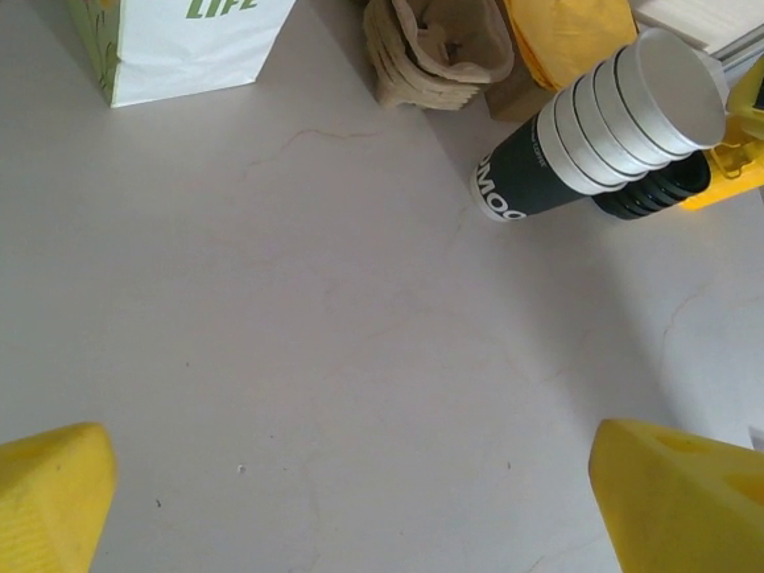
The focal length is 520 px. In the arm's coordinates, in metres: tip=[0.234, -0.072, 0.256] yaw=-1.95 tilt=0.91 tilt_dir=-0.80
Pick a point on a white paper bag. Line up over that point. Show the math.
White paper bag: at (178, 17)
Where the gripper would land: (156, 452)
Offset right in the image ≈ -0.028 m, ignoring height (the point only appears right of the landing spot because of the viewpoint)
Offset up in the image ≈ 0.221 m
Image right, in the arm's axes = (cos(yaw), sin(yaw)) = (cos(-1.95), sin(-1.95)) = (-0.370, -0.929)
Image up, in the arm's axes = (-sin(yaw), cos(yaw)) = (0.929, -0.370)
Move = offset right * image right + offset up * image up = -0.028 * (-0.370, -0.929) + 0.221 * (0.929, -0.370) = (0.216, -0.056) m
Target = tip + move = (0.234, -0.072) + (0.216, -0.056) = (0.450, -0.128) m
Length of the move = sqrt(0.216^2 + (-0.056)^2) = 0.223 m
Lined up already (within 0.02 m)? 0.223 >= 0.02, so no
